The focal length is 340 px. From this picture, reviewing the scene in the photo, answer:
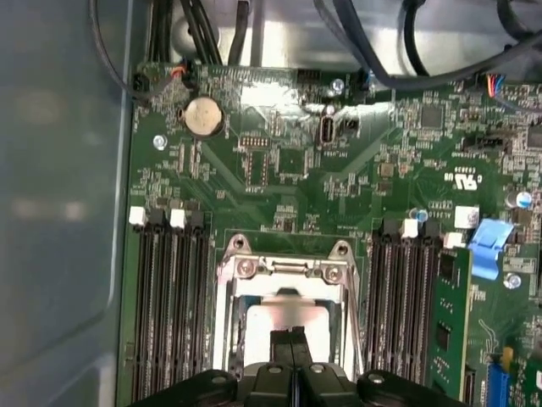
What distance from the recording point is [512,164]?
18.0 centimetres

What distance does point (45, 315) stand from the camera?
0.413 feet

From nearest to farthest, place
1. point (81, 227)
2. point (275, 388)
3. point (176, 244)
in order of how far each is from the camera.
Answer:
1. point (275, 388)
2. point (81, 227)
3. point (176, 244)

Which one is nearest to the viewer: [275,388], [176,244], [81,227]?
[275,388]

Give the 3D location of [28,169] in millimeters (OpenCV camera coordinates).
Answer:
(-82, -13, 114)

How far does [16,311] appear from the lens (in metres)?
0.111

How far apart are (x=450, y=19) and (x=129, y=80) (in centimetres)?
18.5

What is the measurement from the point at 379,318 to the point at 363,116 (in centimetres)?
10.8

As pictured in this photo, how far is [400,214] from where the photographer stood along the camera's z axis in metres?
0.180

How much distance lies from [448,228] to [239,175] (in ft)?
0.382

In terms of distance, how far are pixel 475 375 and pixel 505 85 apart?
154mm

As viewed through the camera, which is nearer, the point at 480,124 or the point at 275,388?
the point at 275,388

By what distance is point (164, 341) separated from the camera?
0.180 meters

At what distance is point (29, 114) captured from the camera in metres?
0.113

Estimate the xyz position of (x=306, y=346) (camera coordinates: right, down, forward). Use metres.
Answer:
(0.015, 0.056, 0.134)

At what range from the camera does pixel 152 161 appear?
183 millimetres

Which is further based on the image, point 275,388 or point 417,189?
point 417,189

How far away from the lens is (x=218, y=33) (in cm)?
19.9

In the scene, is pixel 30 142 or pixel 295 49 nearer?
pixel 30 142

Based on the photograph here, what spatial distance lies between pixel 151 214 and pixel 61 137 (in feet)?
0.172

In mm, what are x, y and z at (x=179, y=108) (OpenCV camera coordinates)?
(-47, -52, 178)

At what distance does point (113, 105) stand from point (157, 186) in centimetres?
4.6

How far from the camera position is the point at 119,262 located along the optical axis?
17.9 centimetres
